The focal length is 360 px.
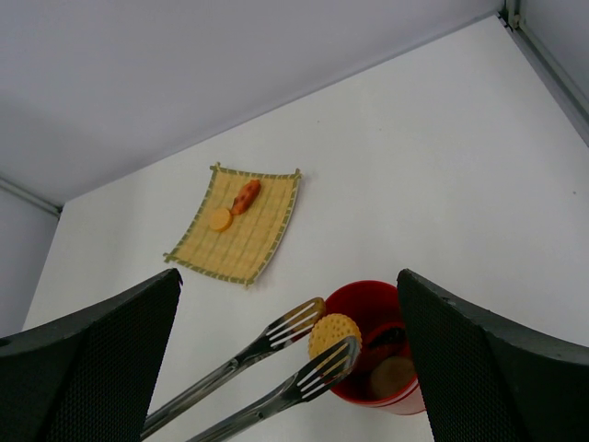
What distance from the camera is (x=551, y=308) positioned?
388mm

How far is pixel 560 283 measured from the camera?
39.6cm

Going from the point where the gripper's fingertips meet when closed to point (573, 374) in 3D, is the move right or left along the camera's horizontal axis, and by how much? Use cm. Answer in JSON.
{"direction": "right", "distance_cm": 4.8}

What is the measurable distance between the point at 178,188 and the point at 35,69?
341 millimetres

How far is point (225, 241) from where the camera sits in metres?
0.645

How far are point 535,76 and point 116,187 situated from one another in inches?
35.56

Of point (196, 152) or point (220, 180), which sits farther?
point (196, 152)

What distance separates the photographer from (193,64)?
69.7cm

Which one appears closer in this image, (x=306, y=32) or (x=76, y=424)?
(x=76, y=424)

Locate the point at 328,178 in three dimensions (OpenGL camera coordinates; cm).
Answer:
(5.7, 7.8, -61.5)

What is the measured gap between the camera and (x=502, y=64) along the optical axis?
1.869ft

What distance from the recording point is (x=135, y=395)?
108 mm

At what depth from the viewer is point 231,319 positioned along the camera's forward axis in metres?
0.566

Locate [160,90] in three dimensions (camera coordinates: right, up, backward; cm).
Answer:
(-27.6, 27.4, -73.8)

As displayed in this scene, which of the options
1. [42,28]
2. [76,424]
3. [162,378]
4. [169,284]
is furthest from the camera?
[42,28]

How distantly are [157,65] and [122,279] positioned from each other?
42.9cm

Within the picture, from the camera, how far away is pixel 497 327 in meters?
0.087

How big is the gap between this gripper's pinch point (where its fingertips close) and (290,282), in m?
0.407

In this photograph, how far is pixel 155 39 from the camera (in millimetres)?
649

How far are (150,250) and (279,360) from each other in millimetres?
381

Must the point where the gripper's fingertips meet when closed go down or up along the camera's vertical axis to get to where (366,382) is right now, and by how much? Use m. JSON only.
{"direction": "down", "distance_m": 0.163}

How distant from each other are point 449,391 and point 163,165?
86.0cm

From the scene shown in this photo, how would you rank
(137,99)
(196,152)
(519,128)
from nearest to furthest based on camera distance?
(519,128), (137,99), (196,152)

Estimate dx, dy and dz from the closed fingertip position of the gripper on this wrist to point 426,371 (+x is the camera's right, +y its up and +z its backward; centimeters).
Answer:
(4.7, -2.8, 3.3)

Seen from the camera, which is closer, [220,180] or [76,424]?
[76,424]

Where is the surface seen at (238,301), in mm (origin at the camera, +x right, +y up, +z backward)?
(-89, -124, -576)

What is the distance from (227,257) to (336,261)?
0.199 m
